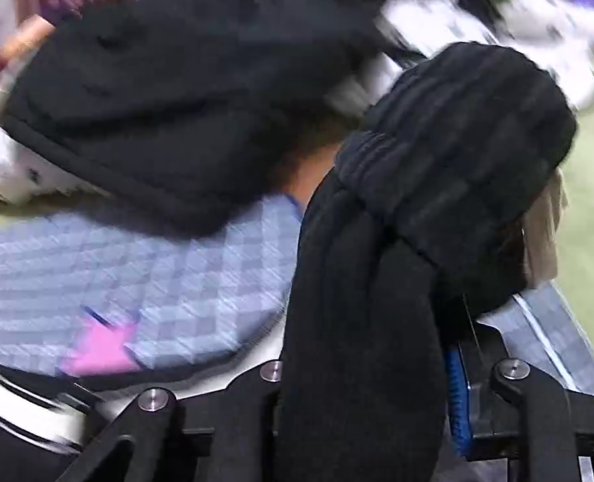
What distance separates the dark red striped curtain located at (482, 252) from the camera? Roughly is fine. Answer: I'd need a view that shows the dark red striped curtain, and this one doesn't.
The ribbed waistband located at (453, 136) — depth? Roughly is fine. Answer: Along the camera's viewing axis, the ribbed waistband located at (453, 136) is 3 inches out.
